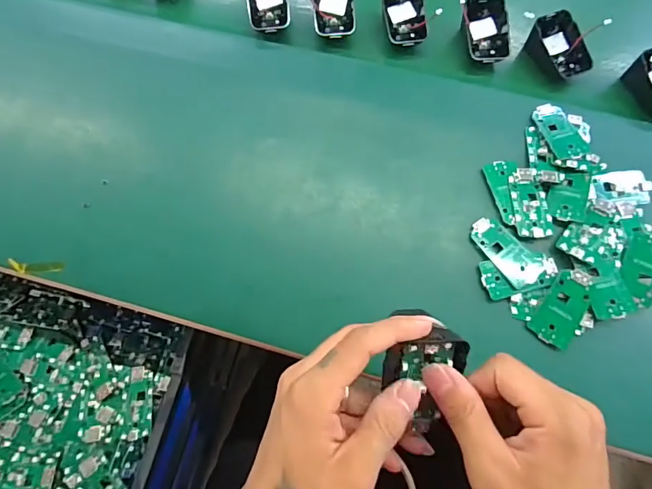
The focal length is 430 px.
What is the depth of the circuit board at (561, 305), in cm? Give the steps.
Endpoints: (584, 274), (540, 341)
Physical size ≈ 6.4 cm
Apparent size = √((584 − 540)² + (341 − 274)²) = 80 px
Depth = focal length × physical size / apparent size = 430 × 6.4 / 80 = 34.4 cm
